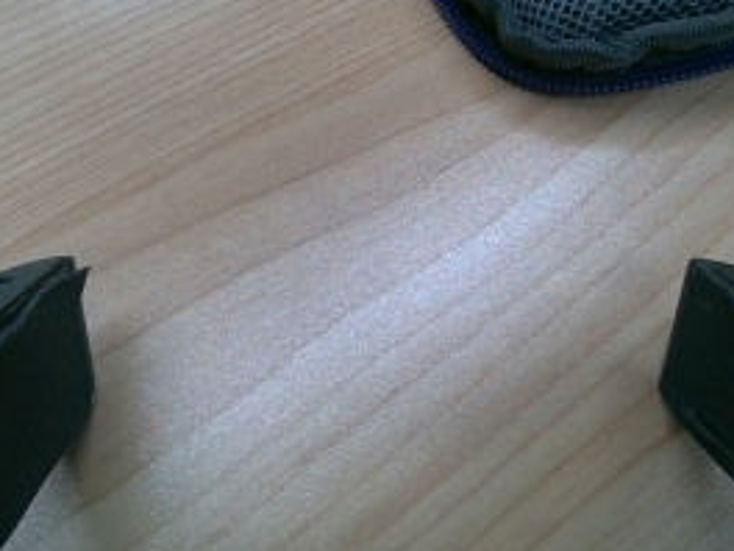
Input: Quick one: depth of the spot at (45,232) (centimeters)?
Output: About 10.6 cm
Input: Is the spot at (588,499) at a shallower depth than the spot at (610,59)?
Output: Yes
Input: Which is the closer of the two, the spot at (215,34) or the spot at (134,265)?
Output: The spot at (134,265)
Input: distance from camera to the spot at (340,279) (centimeters)?
Output: About 10.6 cm
Input: In three-dimensional space, how far apart are the spot at (134,265) and the spot at (340,279) (centimeters)?
Output: About 3.6 cm
Input: Please determine how far apart the spot at (215,34) and the spot at (610,59) are. In centimeters, please.
Output: About 7.9 cm
Input: So how far away from us is the spot at (660,134) in this picture (centimeters)?
Output: About 12.2 cm
